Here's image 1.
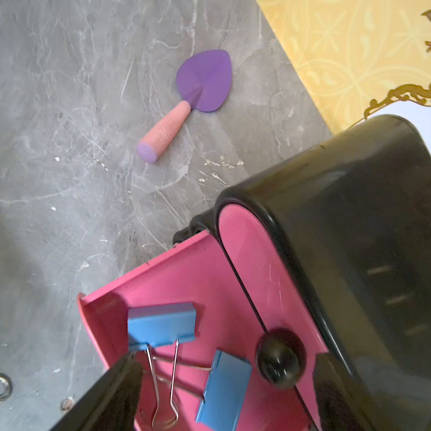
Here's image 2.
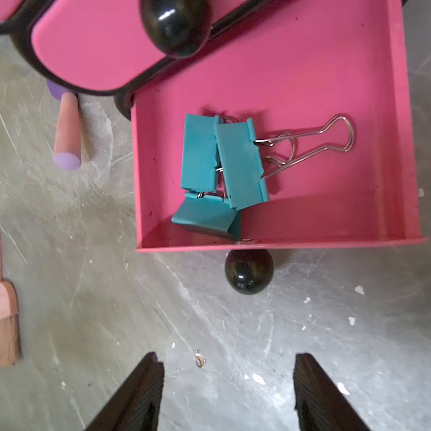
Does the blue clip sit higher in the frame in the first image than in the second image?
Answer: No.
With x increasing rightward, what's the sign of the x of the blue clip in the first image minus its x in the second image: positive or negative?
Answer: Negative.
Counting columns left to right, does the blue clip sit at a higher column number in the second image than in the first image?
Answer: Yes.
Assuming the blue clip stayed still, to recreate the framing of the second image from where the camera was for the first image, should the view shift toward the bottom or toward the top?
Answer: Toward the bottom.
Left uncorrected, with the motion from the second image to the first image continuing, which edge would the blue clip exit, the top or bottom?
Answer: Bottom.
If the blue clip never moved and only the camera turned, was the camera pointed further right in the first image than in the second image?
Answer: Yes.
